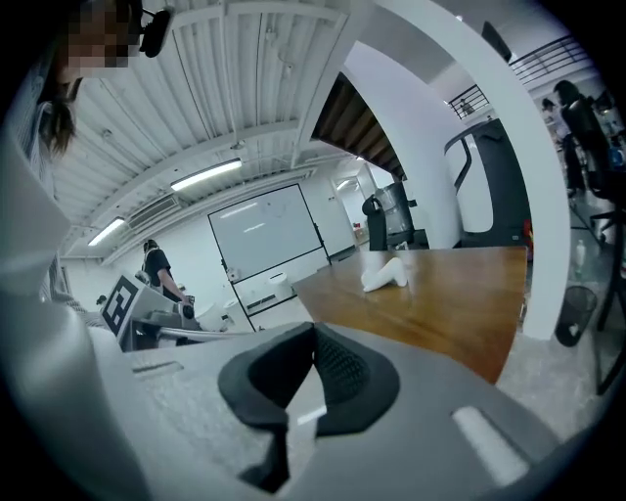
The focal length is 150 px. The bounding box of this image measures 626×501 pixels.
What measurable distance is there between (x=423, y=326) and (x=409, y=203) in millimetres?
2131

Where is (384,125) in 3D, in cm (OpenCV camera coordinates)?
(64.7, -113.6, 104.4)

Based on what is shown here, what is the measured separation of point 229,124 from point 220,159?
0.754 m

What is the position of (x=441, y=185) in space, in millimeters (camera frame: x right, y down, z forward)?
(1195, -602, 1070)

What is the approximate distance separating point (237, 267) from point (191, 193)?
98.89 inches

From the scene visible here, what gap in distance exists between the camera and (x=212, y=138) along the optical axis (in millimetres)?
1604

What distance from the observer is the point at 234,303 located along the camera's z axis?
2.508m

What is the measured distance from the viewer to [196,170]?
2048 mm

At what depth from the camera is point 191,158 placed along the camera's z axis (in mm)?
1552

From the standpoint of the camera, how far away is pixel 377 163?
2.677m

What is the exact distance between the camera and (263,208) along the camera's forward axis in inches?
67.44

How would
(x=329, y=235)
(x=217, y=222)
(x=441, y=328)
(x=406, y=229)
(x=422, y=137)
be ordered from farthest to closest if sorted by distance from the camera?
(x=329, y=235) > (x=406, y=229) > (x=217, y=222) > (x=422, y=137) > (x=441, y=328)

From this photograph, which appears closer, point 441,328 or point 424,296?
point 441,328

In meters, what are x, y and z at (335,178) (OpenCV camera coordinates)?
(0.573, -1.965, 3.844)

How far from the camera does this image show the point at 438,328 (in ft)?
0.693

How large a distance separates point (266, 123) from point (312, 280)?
8.056 feet

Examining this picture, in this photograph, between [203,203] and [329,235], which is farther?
[329,235]

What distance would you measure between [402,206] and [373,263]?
2019 millimetres

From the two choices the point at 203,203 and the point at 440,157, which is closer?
the point at 440,157

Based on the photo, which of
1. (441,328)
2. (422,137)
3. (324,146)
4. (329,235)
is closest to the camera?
(441,328)

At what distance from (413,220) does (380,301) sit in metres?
2.032

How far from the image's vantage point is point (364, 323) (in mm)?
333

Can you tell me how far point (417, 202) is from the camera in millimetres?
1133
